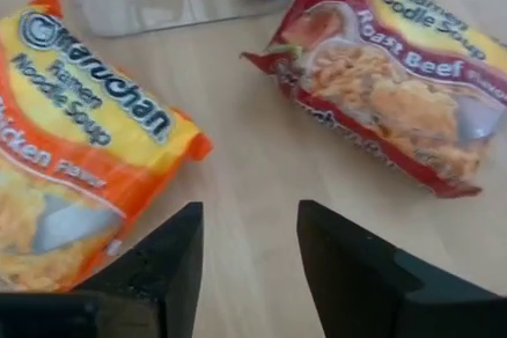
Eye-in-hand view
1. How wide does the red roast beef packet near (397, 68) measure? Roughly is fine.
119 mm.
2. Tell me how far into the scene the orange chicken packet near (38, 138) sits, measured from the camera. Roughly is fine.
166 mm.
3. Let me check the distance from the red roast beef packet near (397, 68) to the orange chicken packet near (38, 138). Roughly is fine.
171 mm.
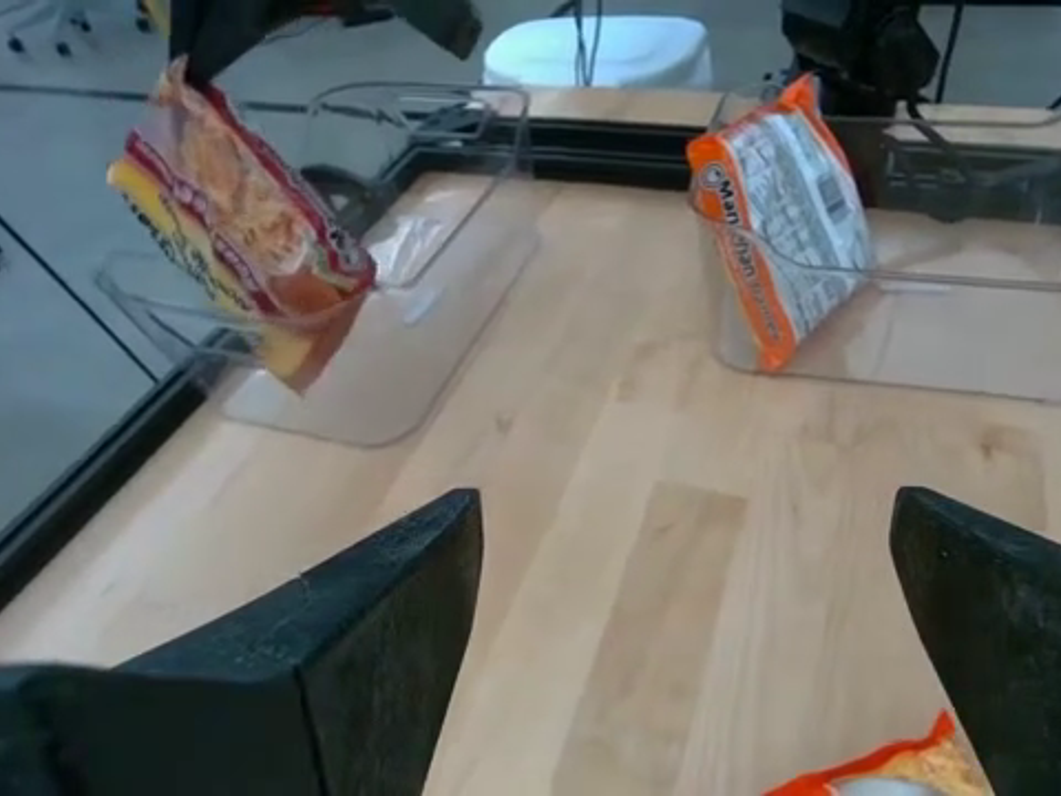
4. How wide does the red Roast Beef noodle packet near (239, 217) measure? Roughly is fine.
67 mm.
5. Tell me how far into the scene the red Roast Beef noodle packet near (239, 217) sits, measured from the camera. Roughly is fine.
309 mm.
6. Let me check the distance from the orange-and-silver packet near (785, 222) to the red Roast Beef noodle packet near (239, 217). Roughly is fine.
276 mm.
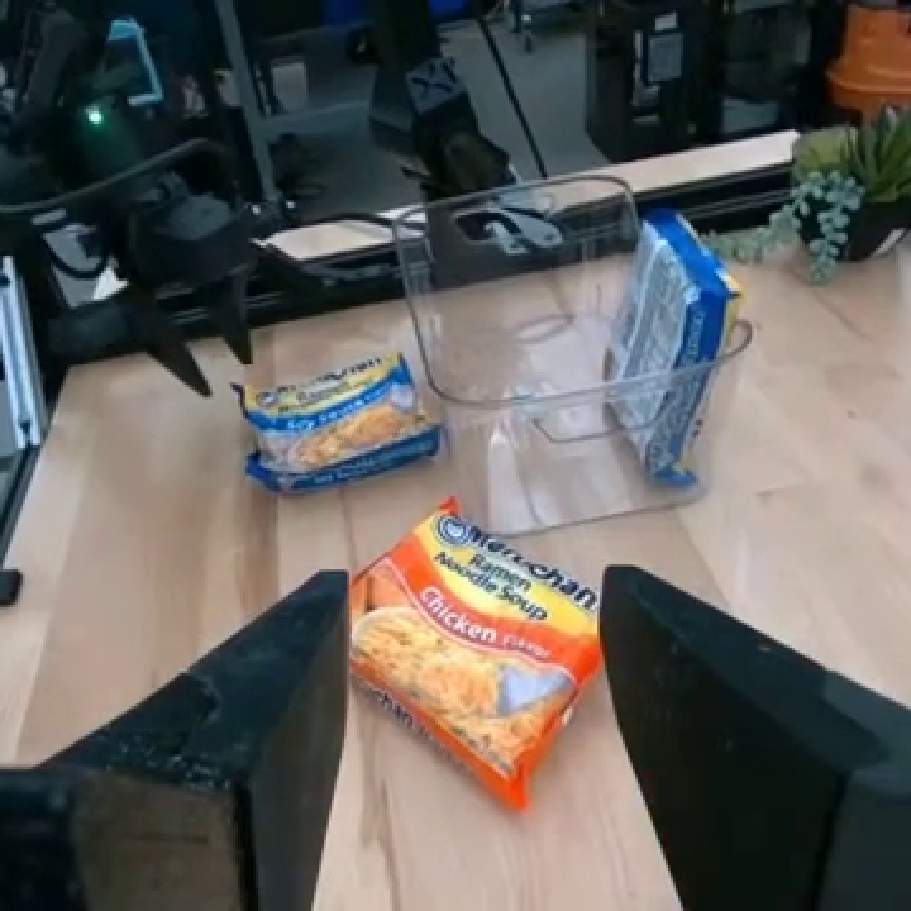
7. How wide does the orange packet measure? Roughly is fine.
125 mm.
8. Tell me how far into the scene the orange packet sits, measured from the camera. Roughly is fine.
385 mm.
